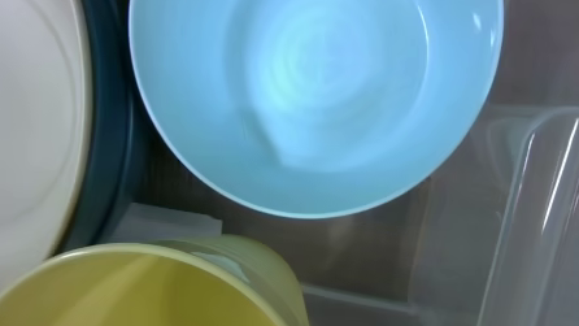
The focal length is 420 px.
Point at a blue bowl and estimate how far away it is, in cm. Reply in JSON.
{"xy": [314, 73], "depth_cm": 18.0}
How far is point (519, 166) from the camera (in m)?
0.201
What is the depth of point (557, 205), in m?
0.201
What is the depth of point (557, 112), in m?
0.195
